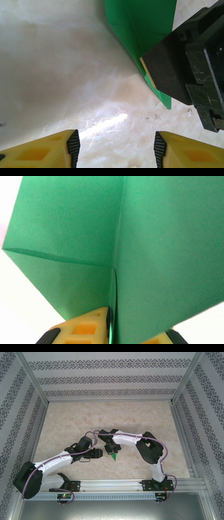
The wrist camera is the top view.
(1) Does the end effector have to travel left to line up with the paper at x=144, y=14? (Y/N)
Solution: N
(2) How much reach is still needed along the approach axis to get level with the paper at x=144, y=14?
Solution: 100 millimeters
